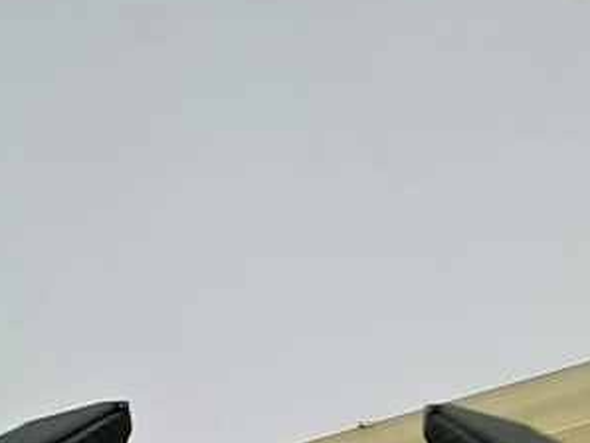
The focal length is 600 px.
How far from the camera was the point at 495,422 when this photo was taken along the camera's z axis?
3.37 inches

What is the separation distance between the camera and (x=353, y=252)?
72.8 cm

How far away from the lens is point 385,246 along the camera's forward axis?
727 mm

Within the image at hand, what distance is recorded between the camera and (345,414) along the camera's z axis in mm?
722

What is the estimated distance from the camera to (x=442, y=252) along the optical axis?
28.66 inches
